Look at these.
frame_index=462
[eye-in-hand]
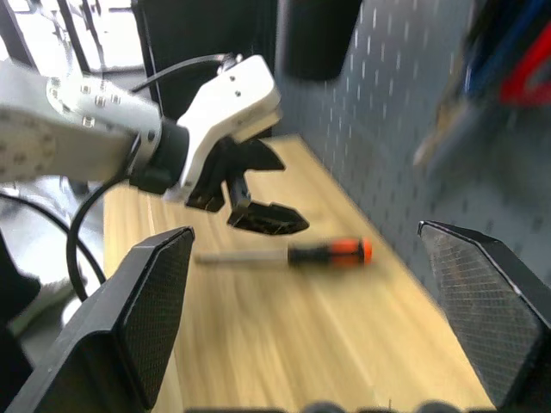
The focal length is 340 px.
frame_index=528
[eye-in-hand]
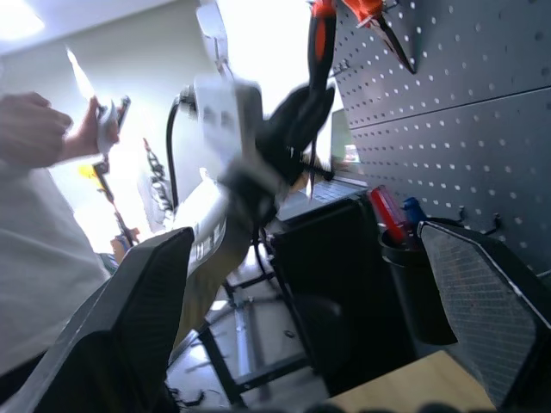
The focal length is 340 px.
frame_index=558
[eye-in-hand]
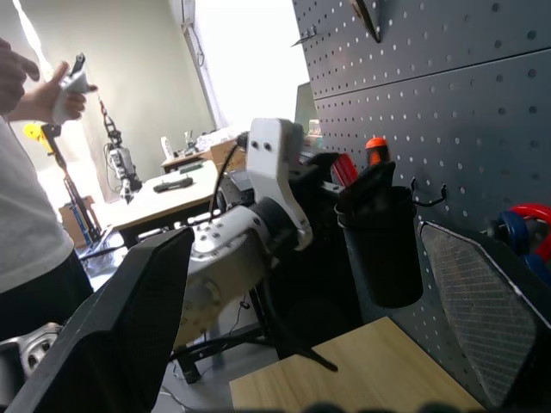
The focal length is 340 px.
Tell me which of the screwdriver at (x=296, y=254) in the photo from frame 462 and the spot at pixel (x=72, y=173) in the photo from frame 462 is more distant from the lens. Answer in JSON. {"answer": "screwdriver at (x=296, y=254) in the photo from frame 462"}
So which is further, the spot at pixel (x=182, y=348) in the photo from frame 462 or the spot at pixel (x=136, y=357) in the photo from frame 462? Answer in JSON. {"answer": "spot at pixel (x=182, y=348) in the photo from frame 462"}
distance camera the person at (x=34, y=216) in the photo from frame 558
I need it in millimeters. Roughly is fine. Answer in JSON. {"answer_mm": 783}
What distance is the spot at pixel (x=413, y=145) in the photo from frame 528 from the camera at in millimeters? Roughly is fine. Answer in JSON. {"answer_mm": 478}
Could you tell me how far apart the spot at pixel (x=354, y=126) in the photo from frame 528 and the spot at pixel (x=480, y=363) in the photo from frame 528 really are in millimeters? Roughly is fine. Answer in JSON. {"answer_mm": 607}
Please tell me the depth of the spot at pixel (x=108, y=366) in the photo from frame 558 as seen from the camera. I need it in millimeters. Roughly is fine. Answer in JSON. {"answer_mm": 62}
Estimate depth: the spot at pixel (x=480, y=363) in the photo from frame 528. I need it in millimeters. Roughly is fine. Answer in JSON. {"answer_mm": 75}
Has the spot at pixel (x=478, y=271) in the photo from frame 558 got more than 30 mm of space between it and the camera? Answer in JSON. {"answer": true}
